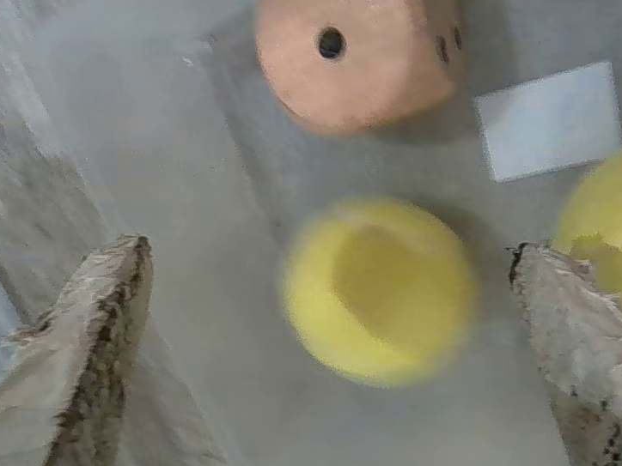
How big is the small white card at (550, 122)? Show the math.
Physical size: about 3.1 cm
Edges: (540, 78), (561, 169)
Apparent size = sqrt((561 - 540)^2 + (169 - 78)^2) = 93 px
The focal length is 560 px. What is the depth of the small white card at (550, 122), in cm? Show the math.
Depth = focal length * physical size / apparent size = 560 * 3.1 / 93 = 18.7 cm
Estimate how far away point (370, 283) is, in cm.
17.8
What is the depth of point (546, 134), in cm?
18.7
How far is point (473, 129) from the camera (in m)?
0.198
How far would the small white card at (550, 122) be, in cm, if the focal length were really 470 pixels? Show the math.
Depth = focal length * physical size / apparent size = 470 * 3.1 / 93 = 15.7 cm
